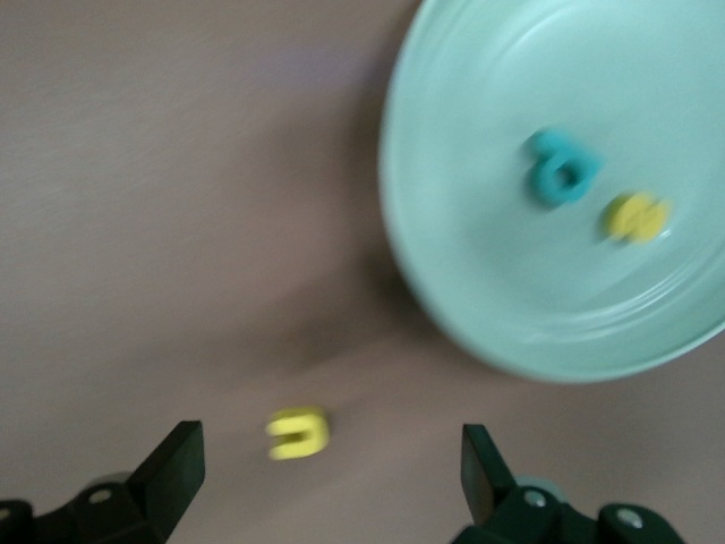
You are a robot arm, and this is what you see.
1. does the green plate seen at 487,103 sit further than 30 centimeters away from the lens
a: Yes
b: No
b
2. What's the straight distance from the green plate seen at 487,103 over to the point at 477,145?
1.7 centimeters
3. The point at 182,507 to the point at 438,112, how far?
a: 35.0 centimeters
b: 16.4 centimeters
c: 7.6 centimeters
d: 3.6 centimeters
b
